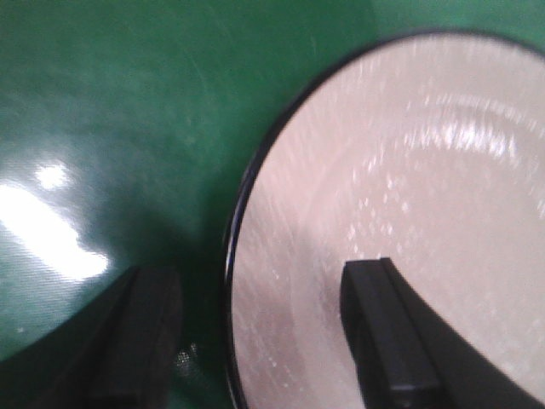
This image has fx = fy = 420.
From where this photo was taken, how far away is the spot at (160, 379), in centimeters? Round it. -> 8 centimeters
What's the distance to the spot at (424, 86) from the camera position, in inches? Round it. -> 8 inches
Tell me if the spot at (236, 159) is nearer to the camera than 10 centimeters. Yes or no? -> no
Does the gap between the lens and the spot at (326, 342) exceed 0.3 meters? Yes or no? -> no
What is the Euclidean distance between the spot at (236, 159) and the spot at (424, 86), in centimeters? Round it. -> 10 centimeters
